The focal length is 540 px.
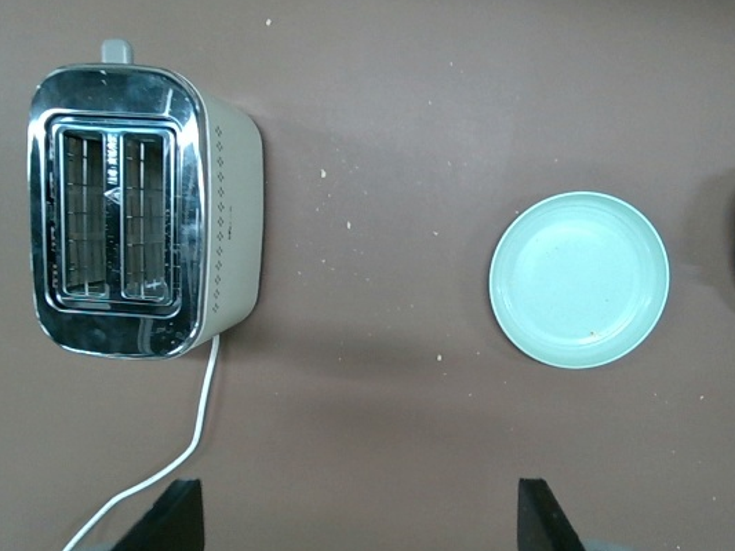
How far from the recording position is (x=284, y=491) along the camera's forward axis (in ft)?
2.190

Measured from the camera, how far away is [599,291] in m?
0.595

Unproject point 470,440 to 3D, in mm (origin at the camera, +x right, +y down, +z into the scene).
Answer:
(126, 200, 636)

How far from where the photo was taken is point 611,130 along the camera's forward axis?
584mm

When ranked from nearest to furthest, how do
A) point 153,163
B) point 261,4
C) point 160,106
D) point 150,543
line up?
point 150,543 < point 160,106 < point 153,163 < point 261,4

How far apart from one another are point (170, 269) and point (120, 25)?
0.348 meters

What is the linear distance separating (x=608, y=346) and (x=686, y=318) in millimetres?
97

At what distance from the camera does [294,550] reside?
0.674 metres

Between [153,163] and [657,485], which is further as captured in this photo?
[657,485]

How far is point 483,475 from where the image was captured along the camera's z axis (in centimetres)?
63.9

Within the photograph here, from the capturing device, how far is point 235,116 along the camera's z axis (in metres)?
0.546

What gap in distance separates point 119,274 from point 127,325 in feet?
0.145

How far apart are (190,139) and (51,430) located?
47.0 cm

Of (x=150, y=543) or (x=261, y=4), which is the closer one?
(x=150, y=543)

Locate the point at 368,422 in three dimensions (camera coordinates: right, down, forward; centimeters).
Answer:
(0.2, 17.9, 64.7)

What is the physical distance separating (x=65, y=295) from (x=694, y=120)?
2.160 ft

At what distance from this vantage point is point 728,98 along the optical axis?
0.568 meters

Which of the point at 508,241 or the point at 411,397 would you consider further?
the point at 411,397

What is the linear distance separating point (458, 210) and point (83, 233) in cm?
37.8

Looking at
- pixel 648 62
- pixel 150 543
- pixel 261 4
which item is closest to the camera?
pixel 150 543

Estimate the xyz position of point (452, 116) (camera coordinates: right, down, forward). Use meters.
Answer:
(0.097, -0.179, 0.601)

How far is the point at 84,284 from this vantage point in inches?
18.81

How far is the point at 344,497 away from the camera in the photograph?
0.660 metres
